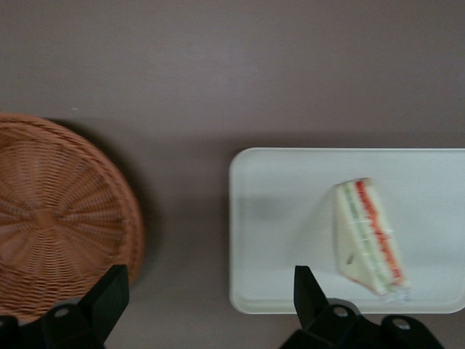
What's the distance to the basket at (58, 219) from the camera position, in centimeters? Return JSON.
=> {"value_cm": 40.0}
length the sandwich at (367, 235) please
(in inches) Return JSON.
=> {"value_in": 5.8}
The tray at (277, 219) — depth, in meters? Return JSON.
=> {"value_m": 0.412}
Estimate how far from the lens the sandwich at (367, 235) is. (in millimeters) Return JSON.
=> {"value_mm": 354}
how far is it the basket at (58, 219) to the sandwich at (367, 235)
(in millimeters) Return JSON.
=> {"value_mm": 421}
